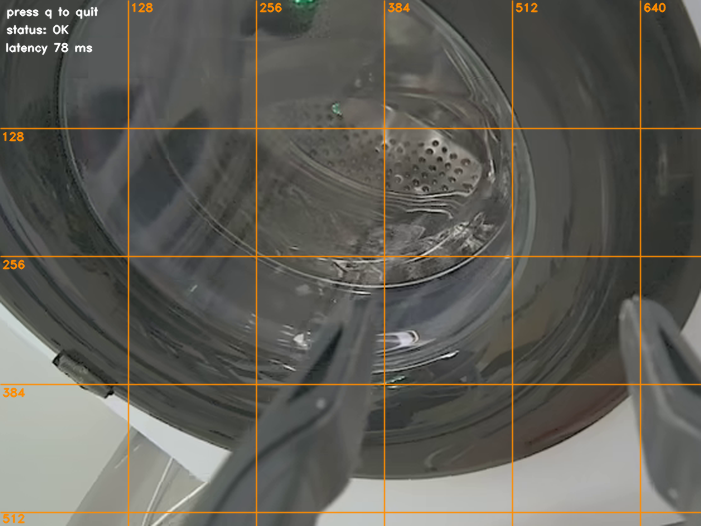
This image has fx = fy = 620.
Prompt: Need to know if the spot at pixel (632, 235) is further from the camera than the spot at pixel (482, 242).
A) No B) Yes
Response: A)

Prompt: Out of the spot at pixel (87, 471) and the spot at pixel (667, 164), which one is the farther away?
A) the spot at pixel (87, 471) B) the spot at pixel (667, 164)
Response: A)

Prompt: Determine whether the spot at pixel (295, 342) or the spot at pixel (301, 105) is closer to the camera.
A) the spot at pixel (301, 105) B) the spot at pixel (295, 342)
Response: A)

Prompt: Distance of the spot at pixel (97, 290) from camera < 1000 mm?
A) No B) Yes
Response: B)

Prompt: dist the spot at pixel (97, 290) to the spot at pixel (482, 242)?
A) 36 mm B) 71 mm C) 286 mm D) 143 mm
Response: C)

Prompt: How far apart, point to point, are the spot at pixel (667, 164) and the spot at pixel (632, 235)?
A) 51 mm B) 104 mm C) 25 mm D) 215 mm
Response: A)

